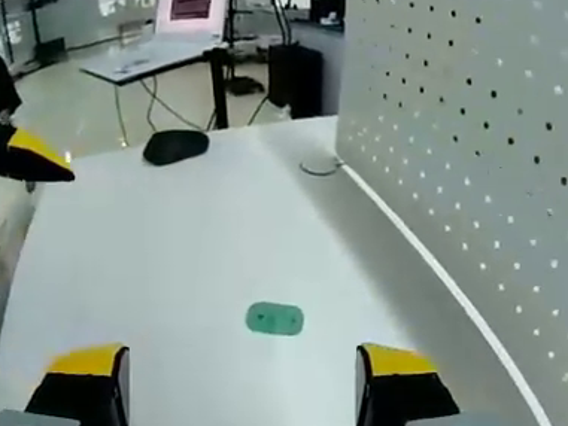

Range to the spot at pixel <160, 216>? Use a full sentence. The spot at pixel <160, 216> appears at a camera distance of 33.5 centimetres.
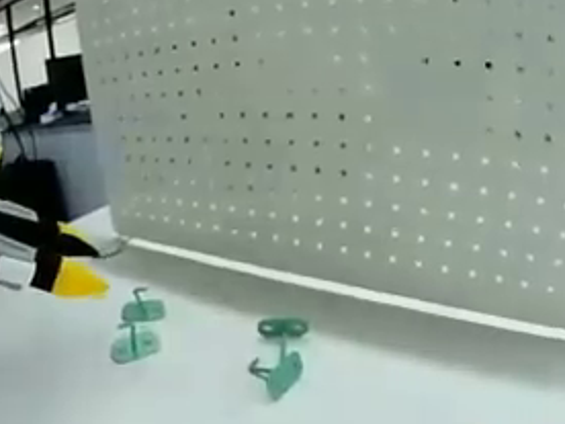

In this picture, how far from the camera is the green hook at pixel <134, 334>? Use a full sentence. The green hook at pixel <134, 334> has a depth from the camera of 36.3 centimetres.
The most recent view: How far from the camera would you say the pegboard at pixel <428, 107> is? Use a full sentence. In camera coordinates, the pegboard at pixel <428, 107> has a depth of 33.6 centimetres.
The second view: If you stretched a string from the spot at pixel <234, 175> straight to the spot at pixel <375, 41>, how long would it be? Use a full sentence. The distance from the spot at pixel <234, 175> to the spot at pixel <375, 41> is 20.4 centimetres.
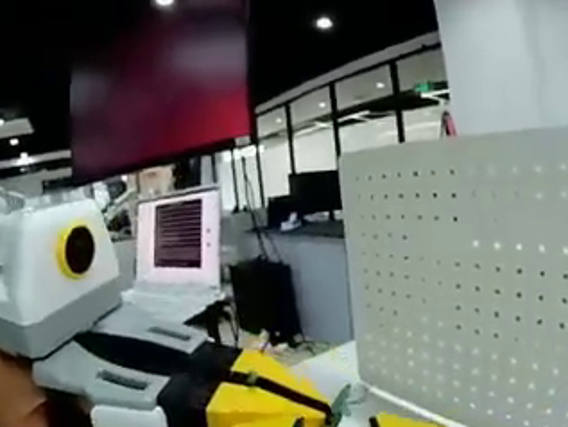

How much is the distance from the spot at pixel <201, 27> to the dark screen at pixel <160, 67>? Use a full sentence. The estimated distance from the dark screen at pixel <160, 67> to the spot at pixel <201, 27> is 12.7 centimetres.
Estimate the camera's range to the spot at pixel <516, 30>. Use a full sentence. The spot at pixel <516, 30> appears at a camera distance of 206.0 centimetres.
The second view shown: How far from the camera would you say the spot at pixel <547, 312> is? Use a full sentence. From the lens, the spot at pixel <547, 312> is about 33.8 centimetres away.
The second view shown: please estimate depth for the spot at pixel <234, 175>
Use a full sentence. The distance from the camera to the spot at pixel <234, 175> is 45.5 centimetres.
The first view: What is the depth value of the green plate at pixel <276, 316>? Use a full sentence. From the look of it, the green plate at pixel <276, 316> is 23.9 centimetres from the camera.
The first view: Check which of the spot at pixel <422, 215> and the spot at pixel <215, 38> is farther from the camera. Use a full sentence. Of the two, the spot at pixel <422, 215> and the spot at pixel <215, 38>, the farther is the spot at pixel <215, 38>.
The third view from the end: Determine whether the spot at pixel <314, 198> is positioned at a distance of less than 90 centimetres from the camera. yes
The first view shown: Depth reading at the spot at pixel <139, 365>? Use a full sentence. The spot at pixel <139, 365> has a depth from the camera of 20.0 centimetres.
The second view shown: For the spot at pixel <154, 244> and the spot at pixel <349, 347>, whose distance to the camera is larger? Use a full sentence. Depth comparison of the spot at pixel <154, 244> and the spot at pixel <349, 347>: the farther is the spot at pixel <154, 244>.
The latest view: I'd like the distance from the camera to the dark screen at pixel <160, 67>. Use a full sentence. The range from the camera to the dark screen at pixel <160, 67> is 74.0 centimetres.
